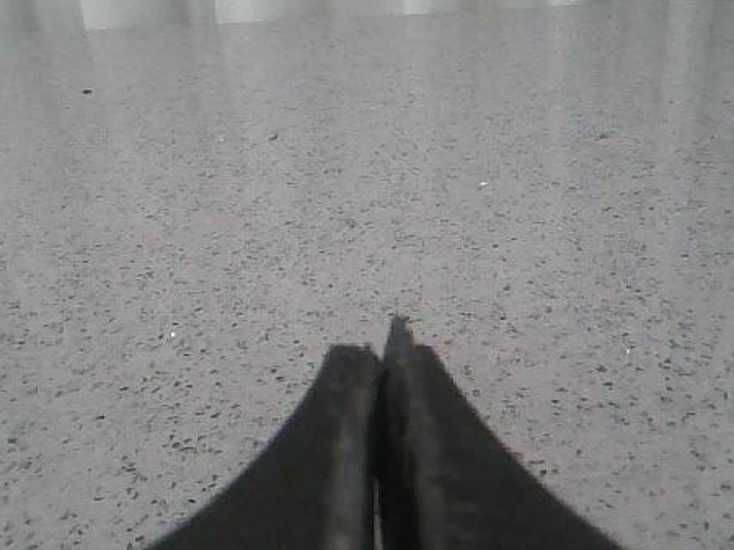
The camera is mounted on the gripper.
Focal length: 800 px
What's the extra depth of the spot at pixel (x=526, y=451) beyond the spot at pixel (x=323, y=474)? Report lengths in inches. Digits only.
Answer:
5
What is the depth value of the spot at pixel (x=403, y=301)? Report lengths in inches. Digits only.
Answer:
11
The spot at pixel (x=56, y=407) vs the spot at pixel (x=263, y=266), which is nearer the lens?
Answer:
spot at pixel (x=56, y=407)
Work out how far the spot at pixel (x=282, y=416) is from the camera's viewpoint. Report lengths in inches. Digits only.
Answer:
9
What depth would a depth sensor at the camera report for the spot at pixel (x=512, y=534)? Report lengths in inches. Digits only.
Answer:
3
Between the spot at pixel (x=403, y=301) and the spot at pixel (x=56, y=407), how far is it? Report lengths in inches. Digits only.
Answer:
5
